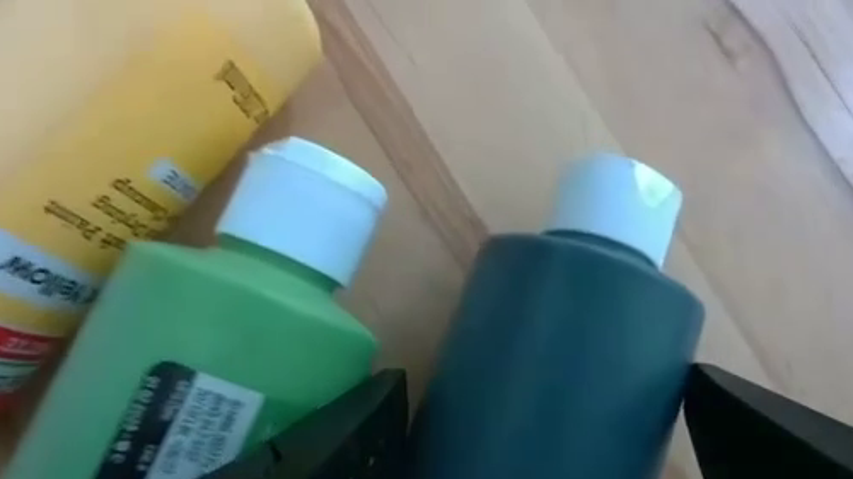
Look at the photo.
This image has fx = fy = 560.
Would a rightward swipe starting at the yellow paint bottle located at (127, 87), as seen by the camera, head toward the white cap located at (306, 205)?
Yes.
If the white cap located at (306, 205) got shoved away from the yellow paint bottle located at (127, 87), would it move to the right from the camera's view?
Yes.
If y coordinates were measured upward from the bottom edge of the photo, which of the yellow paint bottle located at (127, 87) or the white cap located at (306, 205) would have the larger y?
The yellow paint bottle.
